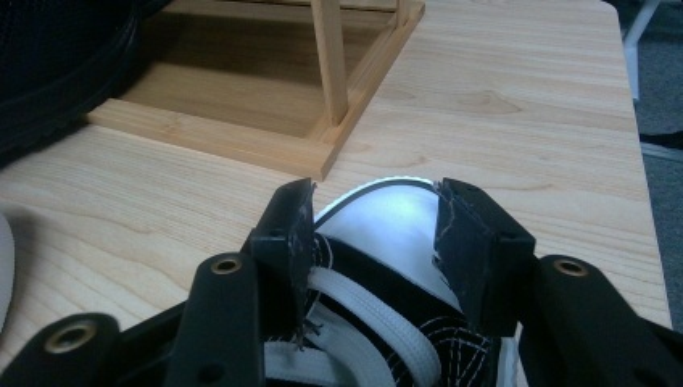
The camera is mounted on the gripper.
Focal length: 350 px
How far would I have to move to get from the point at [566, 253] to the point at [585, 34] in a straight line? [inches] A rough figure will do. 9 inches.
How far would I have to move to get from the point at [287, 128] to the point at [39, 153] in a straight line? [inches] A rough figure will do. 7 inches.
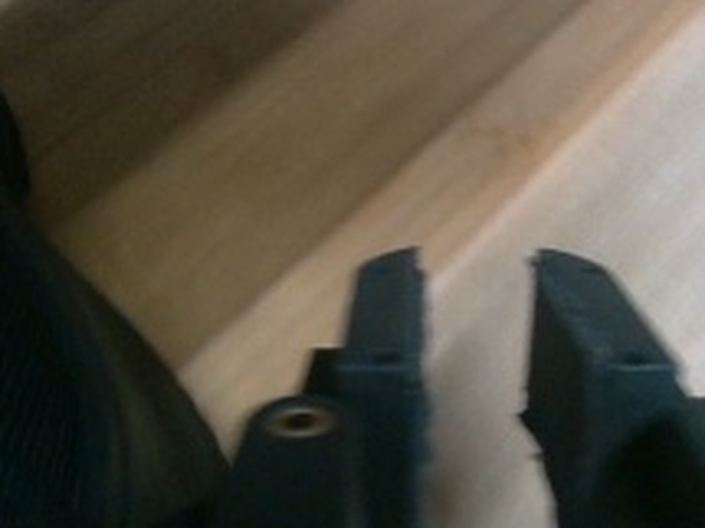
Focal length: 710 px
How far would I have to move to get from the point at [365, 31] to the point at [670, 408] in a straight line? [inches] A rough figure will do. 6 inches.
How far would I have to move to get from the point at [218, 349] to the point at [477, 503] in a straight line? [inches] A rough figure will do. 2 inches.
